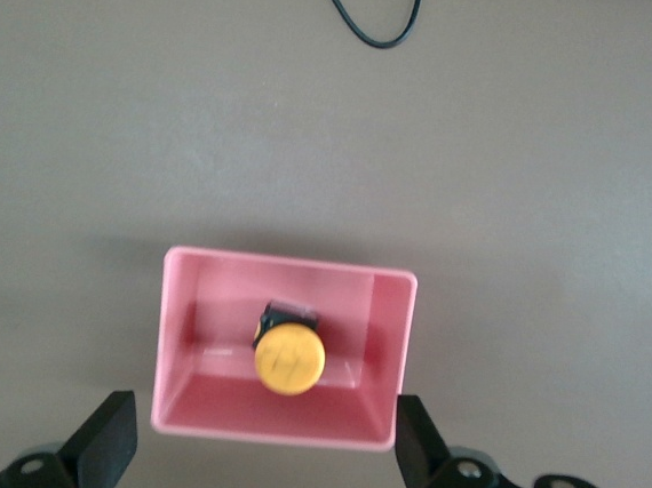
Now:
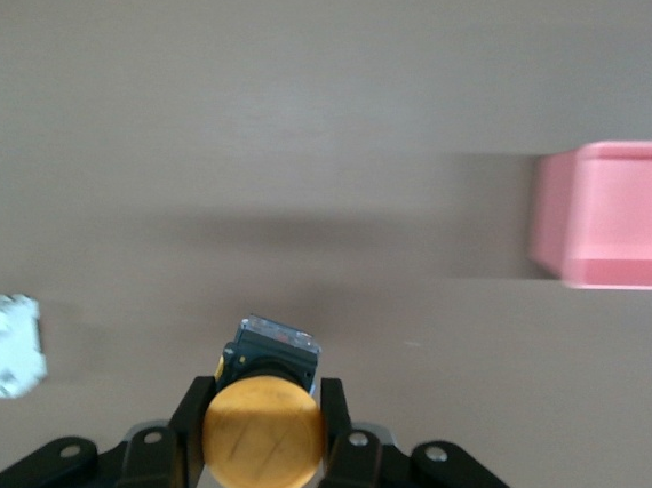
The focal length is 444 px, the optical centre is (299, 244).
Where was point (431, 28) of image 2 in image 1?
[63, 86]
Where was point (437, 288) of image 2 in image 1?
[66, 402]
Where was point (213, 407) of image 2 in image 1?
on the gripper
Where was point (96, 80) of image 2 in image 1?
out of view
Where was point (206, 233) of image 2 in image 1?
out of view
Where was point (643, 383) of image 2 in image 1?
out of view
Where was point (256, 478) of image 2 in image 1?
moved
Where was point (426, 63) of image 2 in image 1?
[55, 127]
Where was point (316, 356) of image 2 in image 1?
moved
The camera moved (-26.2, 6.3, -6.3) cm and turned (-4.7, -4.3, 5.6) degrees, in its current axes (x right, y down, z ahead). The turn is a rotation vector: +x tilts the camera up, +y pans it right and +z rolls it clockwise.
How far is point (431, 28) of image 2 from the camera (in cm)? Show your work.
Match in image 1: (63, 86)
Lens distortion: small
Corrected for the turn = (63, 86) rotated by (4.7, 4.3, -5.6) degrees = (82, 73)
Shift in x = 82 - 431 = -349 px
Pixels from centre = 82 - 299 = -217 px
Depth = (focal length × move right - pixels from centre × move ahead) / shift = (444 × (-26.2) - (-217) × (-6.3)) / (-349) = (-11632.8 - 1367.1) / (-349) = -12999.9 / (-349) = 37.2 cm
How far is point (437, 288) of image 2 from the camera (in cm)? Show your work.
Match in image 1: (66, 402)
Lens distortion: small
Corrected for the turn = (66, 402) rotated by (4.7, 4.3, -5.6) degrees = (126, 376)
Shift in x = 126 - 437 = -311 px
Pixels from centre = 126 - 299 = -173 px
Depth = (focal length × move right - pixels from centre × move ahead) / shift = (444 × (-26.2) - (-173) × (-6.3)) / (-311) = (-11632.8 - 1089.9) / (-311) = -12722.7 / (-311) = 40.9 cm
